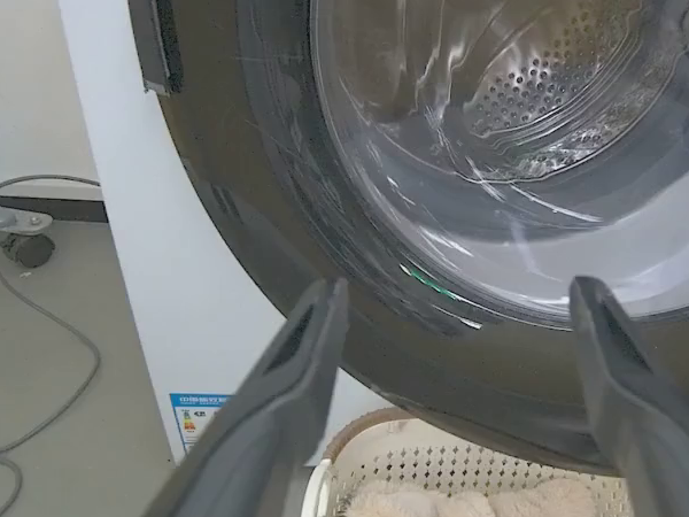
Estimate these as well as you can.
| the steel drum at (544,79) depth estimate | 41.9 centimeters |
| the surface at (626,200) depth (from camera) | 42.7 centimeters |
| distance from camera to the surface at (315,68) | 38.6 centimeters |
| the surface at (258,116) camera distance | 38.2 centimeters |
